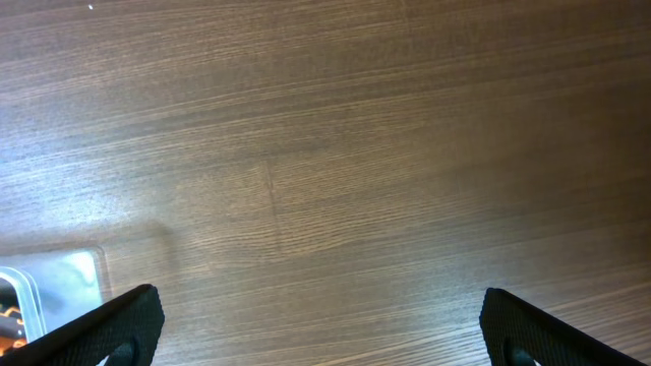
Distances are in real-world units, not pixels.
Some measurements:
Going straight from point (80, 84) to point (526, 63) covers 44.9cm.
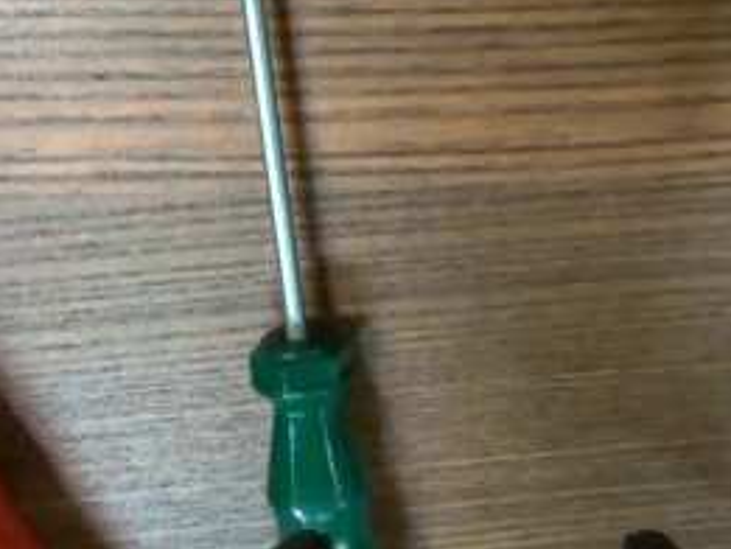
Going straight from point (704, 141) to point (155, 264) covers 8.8cm.
